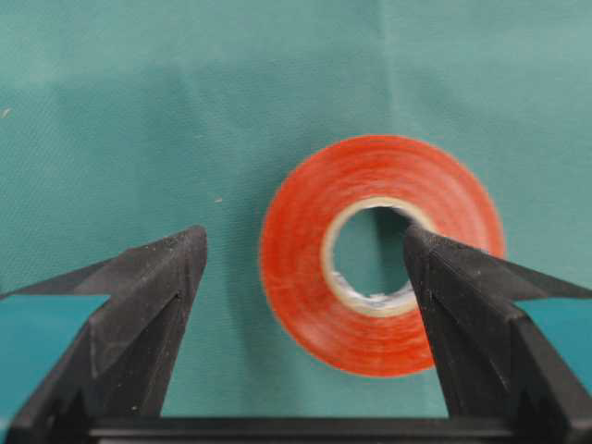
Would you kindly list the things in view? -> A tape roll, two gripper fingers, a plain surface
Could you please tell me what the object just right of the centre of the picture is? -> A roll of tape
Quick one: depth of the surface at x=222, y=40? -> around 205 millimeters
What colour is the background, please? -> Teal green
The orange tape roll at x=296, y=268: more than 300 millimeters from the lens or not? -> no
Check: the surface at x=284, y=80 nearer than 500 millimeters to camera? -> yes
